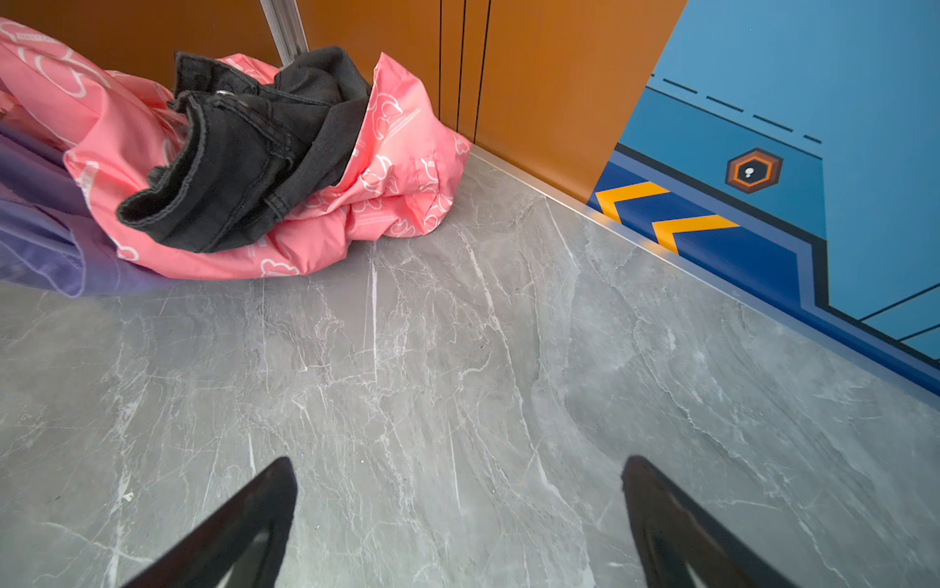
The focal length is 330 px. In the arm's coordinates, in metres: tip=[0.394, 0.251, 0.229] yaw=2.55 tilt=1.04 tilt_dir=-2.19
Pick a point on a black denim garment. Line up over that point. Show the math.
Black denim garment: pixel (269, 145)
Spot straight below the gripper: (442, 499)
Gap right in the picture ≈ -0.140 m
Gap up in the picture ≈ 0.214 m
Picture right, in the arm's axes = (cos(yaw), sin(yaw)) = (cos(2.55), sin(2.55)) = (-0.830, 0.558)
Picture up, in the arm's axes = (-sin(yaw), cos(yaw)) = (-0.558, -0.830)
Move = gap right * picture right + gap up * picture up = -0.140 * (-0.830, 0.558) + 0.214 * (-0.558, -0.830) = (-0.003, -0.256) m
Target = tip + move = (0.394, 0.251) + (-0.003, -0.256) = (0.391, -0.005) m
Distance to move = sqrt((-0.003)^2 + (-0.256)^2) = 0.256 m
Lined up to begin with (within 0.02 m)? 0.256 >= 0.02, so no
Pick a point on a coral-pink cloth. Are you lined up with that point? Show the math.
Coral-pink cloth: pixel (105, 113)
Spot straight below the gripper: (442, 499)
Gap right in the picture ≈ -0.227 m
Gap up in the picture ≈ 0.197 m
Picture right, in the arm's axes = (cos(yaw), sin(yaw)) = (cos(2.55), sin(2.55)) = (-0.830, 0.558)
Picture up, in the arm's axes = (-sin(yaw), cos(yaw)) = (-0.558, -0.830)
Move = gap right * picture right + gap up * picture up = -0.227 * (-0.830, 0.558) + 0.197 * (-0.558, -0.830) = (0.078, -0.290) m
Target = tip + move = (0.394, 0.251) + (0.078, -0.290) = (0.472, -0.039) m
Distance to move = sqrt(0.078^2 + (-0.290)^2) = 0.300 m
Lined up (within 0.02 m)? 0.300 >= 0.02, so no
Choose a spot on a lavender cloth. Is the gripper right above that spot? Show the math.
Lavender cloth: pixel (73, 264)
Spot straight below the gripper: (442, 499)
Gap right in the picture ≈ -0.260 m
Gap up in the picture ≈ 0.127 m
Picture right, in the arm's axes = (cos(yaw), sin(yaw)) = (cos(2.55), sin(2.55)) = (-0.830, 0.558)
Picture up, in the arm's axes = (-sin(yaw), cos(yaw)) = (-0.558, -0.830)
Move = gap right * picture right + gap up * picture up = -0.260 * (-0.830, 0.558) + 0.127 * (-0.558, -0.830) = (0.145, -0.250) m
Target = tip + move = (0.394, 0.251) + (0.145, -0.250) = (0.539, 0.001) m
Distance to move = sqrt(0.145^2 + (-0.250)^2) = 0.289 m
Lined up (within 0.02 m)? 0.289 >= 0.02, so no
